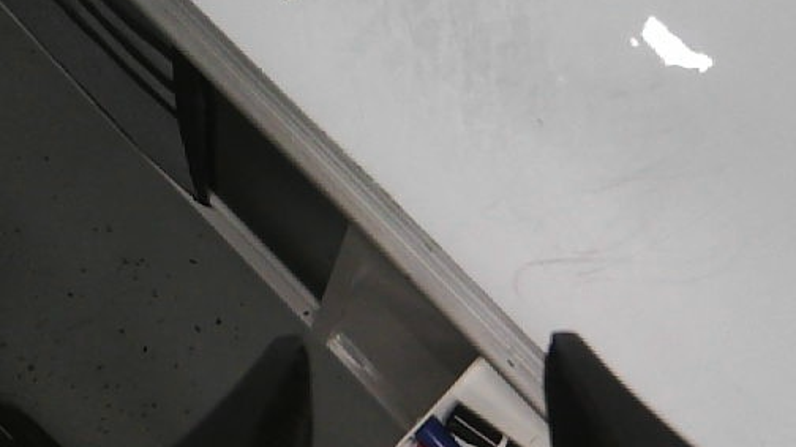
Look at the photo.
Q: What translation, sideways and vertical only, points the jaws at the whiteboard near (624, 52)?
a. 7cm to the left, then 2cm up b. 7cm to the right, then 2cm up
A: b. 7cm to the right, then 2cm up
Q: Estimate how much forward motion is left before the fingertips come level with the whiteboard.
a. 17cm b. 8cm
A: a. 17cm
